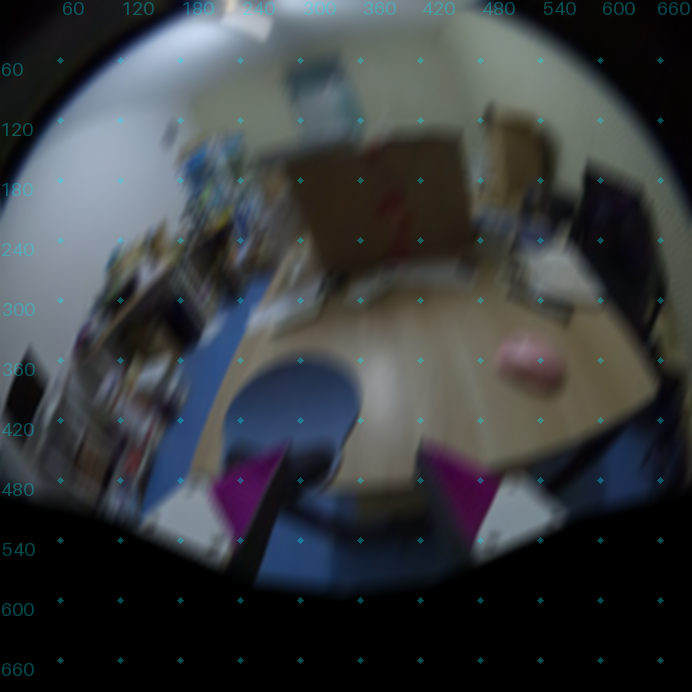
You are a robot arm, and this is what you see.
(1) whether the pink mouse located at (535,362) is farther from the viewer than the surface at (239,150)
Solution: No.
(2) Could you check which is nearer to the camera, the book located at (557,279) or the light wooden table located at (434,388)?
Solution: light wooden table
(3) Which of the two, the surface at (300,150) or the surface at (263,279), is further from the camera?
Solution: surface at (263,279)
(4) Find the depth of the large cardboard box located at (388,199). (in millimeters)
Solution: 537
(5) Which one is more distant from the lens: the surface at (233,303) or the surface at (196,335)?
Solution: surface at (233,303)
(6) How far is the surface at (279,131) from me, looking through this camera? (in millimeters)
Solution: 2808
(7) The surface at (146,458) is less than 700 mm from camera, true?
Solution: No.
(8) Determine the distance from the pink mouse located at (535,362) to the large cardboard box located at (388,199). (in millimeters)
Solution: 455
